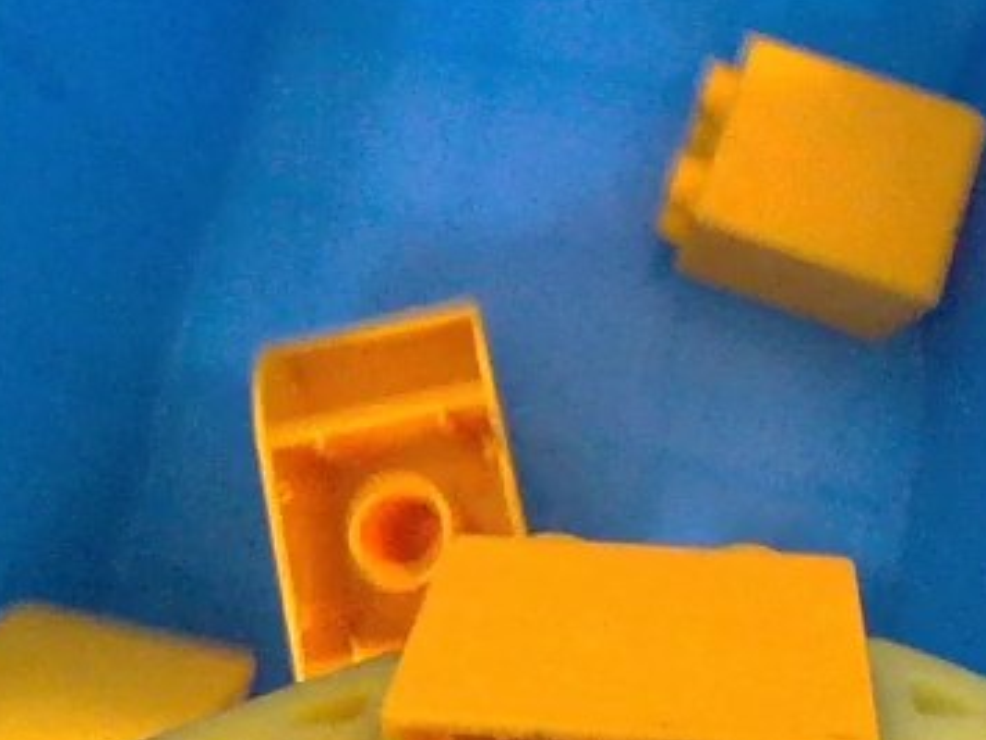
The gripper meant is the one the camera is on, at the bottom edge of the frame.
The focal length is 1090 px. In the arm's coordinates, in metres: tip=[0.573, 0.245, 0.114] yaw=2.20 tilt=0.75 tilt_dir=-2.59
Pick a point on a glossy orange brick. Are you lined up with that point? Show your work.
Glossy orange brick: pixel (632, 738)
Where the gripper would land if it went straight down: (630, 708)
Error right in the picture ≈ -0.002 m
Error up in the picture ≈ 0.000 m
Picture right, in the arm's axes = (cos(yaw), sin(yaw)) = (cos(2.20), sin(2.20)) = (-0.589, 0.808)
Picture up, in the arm's axes = (-sin(yaw), cos(yaw)) = (-0.808, -0.589)
Move = error right · picture right + error up · picture up = -0.002 · (-0.589, 0.808) + 0.000 · (-0.808, -0.589) = (0.001, -0.002) m
Target = tip + move = (0.573, 0.245) + (0.001, -0.002) = (0.574, 0.243) m
Distance to move = √(0.001² + (-0.002)²) = 0.002 m
Lined up (within 0.02 m)? 0.002 < 0.02, so yes
